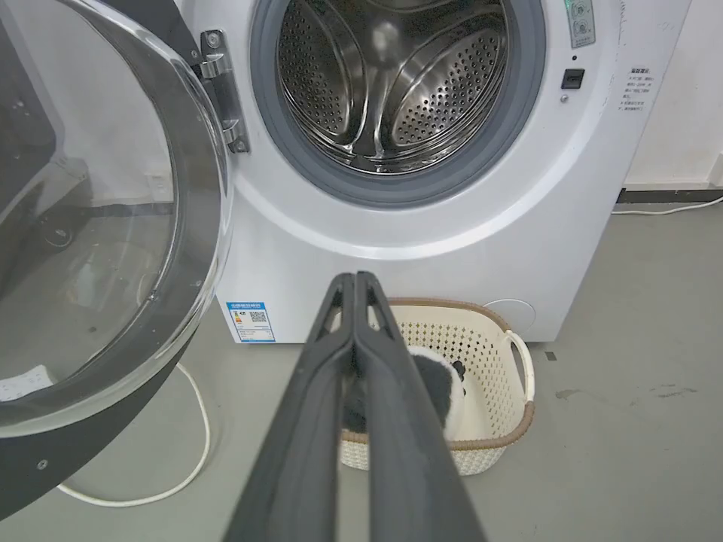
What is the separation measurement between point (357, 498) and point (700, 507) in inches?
18.73

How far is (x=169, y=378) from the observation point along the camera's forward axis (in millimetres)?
701

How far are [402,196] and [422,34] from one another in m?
0.391

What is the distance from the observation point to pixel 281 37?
17.43 inches

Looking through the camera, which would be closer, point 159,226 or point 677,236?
point 159,226

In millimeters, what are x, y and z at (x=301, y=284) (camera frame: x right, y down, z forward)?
(-98, 22, 607)

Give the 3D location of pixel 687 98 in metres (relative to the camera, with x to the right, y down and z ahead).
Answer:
(0.836, -0.441, 0.886)

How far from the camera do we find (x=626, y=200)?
1.065 m

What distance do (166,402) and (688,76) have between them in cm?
137.6

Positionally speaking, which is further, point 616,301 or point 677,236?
point 677,236

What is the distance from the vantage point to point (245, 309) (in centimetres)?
65.2

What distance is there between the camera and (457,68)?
71.0cm

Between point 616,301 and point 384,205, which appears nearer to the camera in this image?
point 384,205

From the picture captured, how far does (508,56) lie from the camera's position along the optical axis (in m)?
0.407

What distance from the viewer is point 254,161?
0.494m

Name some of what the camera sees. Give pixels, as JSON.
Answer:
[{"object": "white cable", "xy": [206, 446]}]

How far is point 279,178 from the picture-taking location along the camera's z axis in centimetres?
50.9

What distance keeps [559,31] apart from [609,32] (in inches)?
1.98
